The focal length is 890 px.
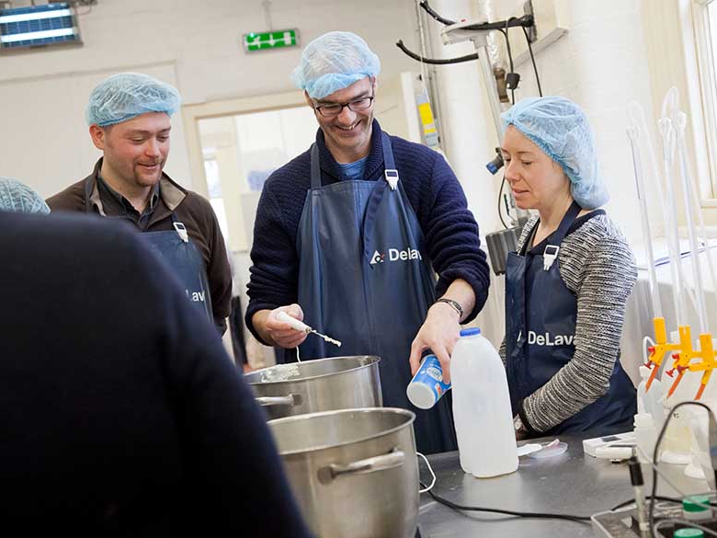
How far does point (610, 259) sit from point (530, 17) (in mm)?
1526

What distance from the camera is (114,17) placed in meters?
5.59

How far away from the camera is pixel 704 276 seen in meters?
1.66

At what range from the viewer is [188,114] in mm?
5683

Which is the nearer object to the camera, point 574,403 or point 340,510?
point 340,510

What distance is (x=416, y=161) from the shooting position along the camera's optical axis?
7.01 ft

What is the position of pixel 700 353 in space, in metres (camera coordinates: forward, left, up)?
(1.26, -0.49, -0.12)

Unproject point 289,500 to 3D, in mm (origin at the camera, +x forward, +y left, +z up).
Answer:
(658, 51, -171)

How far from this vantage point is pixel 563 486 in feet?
4.38

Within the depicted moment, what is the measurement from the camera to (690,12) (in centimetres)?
250

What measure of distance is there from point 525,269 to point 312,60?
2.24 feet

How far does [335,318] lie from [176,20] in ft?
13.2

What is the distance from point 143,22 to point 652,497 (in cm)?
524

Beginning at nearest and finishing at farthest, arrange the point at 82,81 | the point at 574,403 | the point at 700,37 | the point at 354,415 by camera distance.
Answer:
1. the point at 354,415
2. the point at 574,403
3. the point at 700,37
4. the point at 82,81

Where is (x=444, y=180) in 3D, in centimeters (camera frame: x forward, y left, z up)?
(213, -21, 21)

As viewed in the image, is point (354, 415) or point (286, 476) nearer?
point (286, 476)

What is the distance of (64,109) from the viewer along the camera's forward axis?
5585mm

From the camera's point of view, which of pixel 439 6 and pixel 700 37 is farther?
pixel 439 6

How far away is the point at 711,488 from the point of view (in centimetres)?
119

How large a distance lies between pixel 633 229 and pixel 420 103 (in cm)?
185

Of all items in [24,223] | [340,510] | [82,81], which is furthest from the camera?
[82,81]

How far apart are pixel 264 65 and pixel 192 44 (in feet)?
1.53

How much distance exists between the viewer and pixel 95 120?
8.19 ft
